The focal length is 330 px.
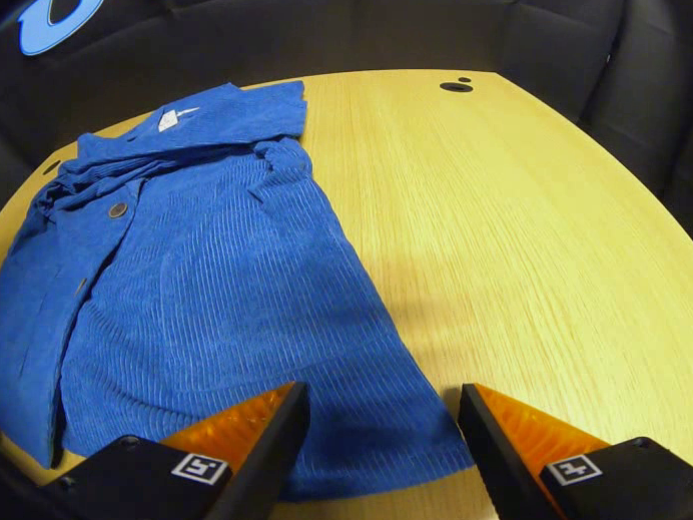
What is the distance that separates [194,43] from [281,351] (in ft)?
2.130

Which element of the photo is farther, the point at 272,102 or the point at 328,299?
the point at 272,102

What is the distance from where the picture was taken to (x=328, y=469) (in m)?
0.117

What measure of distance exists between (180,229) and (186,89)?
52.5 centimetres

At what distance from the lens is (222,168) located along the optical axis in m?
0.291

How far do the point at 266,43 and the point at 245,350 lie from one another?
0.610 m

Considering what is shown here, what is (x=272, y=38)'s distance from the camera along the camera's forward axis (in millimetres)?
458

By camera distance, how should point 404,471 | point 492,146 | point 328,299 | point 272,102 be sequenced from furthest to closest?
point 272,102 → point 492,146 → point 328,299 → point 404,471

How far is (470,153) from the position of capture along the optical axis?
0.943ft

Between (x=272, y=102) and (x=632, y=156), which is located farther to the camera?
(x=632, y=156)

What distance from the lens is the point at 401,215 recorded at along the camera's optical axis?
0.231 meters

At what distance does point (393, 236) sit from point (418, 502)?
182mm

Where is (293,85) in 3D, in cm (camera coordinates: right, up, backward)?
(-9.0, 30.9, -43.4)

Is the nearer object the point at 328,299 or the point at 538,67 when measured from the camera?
the point at 328,299

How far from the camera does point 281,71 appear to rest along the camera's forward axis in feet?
1.747

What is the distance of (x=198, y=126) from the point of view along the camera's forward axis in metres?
0.387

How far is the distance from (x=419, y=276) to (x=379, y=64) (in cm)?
56.9

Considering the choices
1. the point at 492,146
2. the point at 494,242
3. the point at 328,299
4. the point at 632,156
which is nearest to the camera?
the point at 328,299

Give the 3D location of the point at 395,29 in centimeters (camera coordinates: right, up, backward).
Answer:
(7.7, 49.6, -45.6)

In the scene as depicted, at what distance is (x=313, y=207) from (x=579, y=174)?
268mm

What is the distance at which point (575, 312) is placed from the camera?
0.158 metres

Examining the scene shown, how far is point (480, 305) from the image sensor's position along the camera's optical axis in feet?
0.565

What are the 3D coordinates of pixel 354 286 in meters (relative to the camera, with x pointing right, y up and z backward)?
(0.004, -0.017, -0.184)
